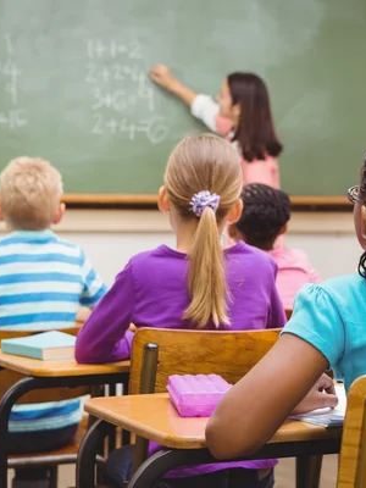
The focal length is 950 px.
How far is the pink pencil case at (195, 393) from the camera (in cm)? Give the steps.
Opposite edges: (166, 387), (232, 386)
Real size ≈ 9.3 cm
Apparent size = √((232 - 166)² + (387 - 386)²) = 66 px
Distance from the camera = focal length × real size / apparent size = 950 × 9.3 / 66 = 133.9 cm
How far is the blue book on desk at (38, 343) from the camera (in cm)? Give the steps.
Opposite edges: (0, 347), (75, 343)
Real size ≈ 16.6 cm
Apparent size = √((75 - 0)² + (347 - 343)²) = 75 px
Distance from the camera = focal length × real size / apparent size = 950 × 16.6 / 75 = 210.3 cm
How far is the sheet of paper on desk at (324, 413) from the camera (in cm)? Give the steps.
Opposite edges: (294, 419), (343, 384)
Real size ≈ 8.4 cm
Apparent size = √((343 - 294)² + (419 - 384)²) = 60 px
Distance from the camera = focal length × real size / apparent size = 950 × 8.4 / 60 = 133.0 cm
